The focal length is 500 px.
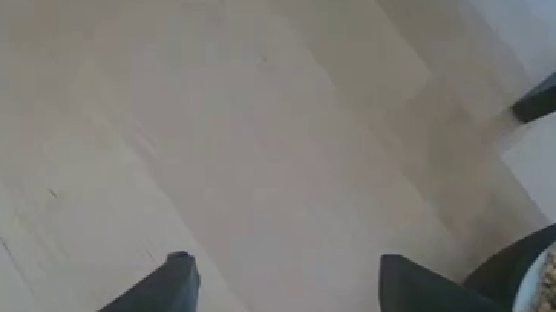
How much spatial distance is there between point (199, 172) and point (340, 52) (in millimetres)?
90

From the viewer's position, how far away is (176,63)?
21.4cm

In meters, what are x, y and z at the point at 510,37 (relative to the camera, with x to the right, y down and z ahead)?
(0.121, -0.061, 0.269)

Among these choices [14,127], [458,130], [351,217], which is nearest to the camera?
[14,127]

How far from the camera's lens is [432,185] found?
0.746 ft

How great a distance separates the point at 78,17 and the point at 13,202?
3.27 inches

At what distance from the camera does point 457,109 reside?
24.5 cm

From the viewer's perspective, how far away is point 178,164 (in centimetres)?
20.0

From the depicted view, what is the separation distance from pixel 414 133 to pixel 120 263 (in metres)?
0.142

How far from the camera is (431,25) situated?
0.845 ft

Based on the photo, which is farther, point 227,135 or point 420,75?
point 420,75

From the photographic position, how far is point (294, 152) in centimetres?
21.5

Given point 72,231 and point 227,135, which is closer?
point 72,231

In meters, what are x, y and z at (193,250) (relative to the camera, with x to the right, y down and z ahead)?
(-0.033, 0.037, 0.190)

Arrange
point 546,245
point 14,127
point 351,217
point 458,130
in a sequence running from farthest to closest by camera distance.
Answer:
point 458,130
point 351,217
point 14,127
point 546,245

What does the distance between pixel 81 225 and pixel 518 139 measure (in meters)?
0.205

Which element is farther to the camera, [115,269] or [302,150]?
[302,150]

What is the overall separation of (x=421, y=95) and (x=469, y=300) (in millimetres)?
174

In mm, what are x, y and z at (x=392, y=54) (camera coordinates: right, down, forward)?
(55, -48, 245)

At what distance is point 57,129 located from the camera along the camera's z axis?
0.192 meters

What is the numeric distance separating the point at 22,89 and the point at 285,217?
0.117m

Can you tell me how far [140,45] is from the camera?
0.213 m

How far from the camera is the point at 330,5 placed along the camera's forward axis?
24.5 centimetres
